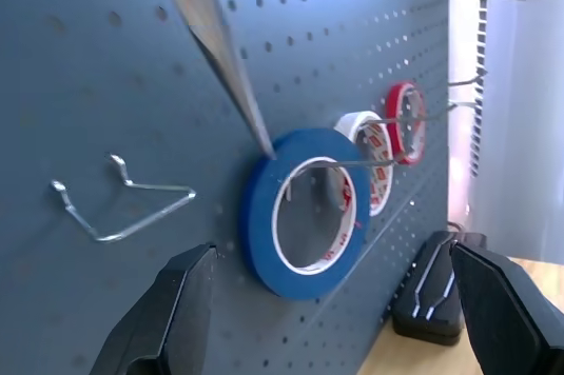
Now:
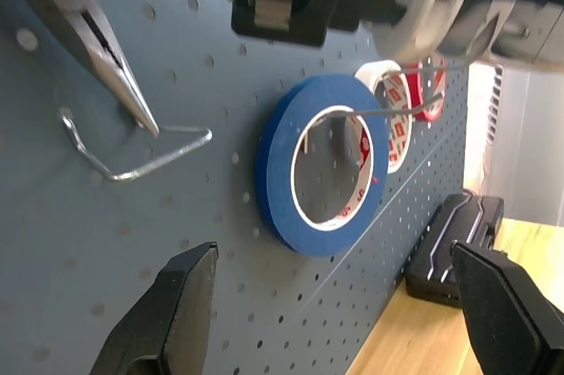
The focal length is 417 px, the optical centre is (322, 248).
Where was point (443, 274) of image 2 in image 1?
[428, 311]
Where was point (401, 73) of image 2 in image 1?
[380, 122]
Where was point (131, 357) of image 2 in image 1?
on the gripper
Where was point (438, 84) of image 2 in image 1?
[417, 130]
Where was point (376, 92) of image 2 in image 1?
[357, 141]
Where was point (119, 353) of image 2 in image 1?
on the gripper
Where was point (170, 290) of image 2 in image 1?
on the gripper
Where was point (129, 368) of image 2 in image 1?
on the gripper
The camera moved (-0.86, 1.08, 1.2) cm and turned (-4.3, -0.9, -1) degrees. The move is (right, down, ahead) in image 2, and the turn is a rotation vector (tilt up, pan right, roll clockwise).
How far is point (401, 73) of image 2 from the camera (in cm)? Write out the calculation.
Match in image 1: (380, 122)
Lens distortion: small
Corrected for the turn = (380, 122) rotated by (4.3, 0.9, 1) degrees = (391, 88)
Shift in y = 88 - 73 = 15 px
Pixels from centre = 88 - 248 = -160 px
Depth = (focal length * move down - pixels from centre * move ahead) / shift = (417 * 1.08 - (-160) * 1.2) / 15 = (450.36 - (-192)) / 15 = 642.36 / 15 = 42.8 cm
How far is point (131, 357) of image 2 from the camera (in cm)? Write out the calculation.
Match in image 1: it moves with the camera, so can't triangulate
Depth ≈ 7.5 cm
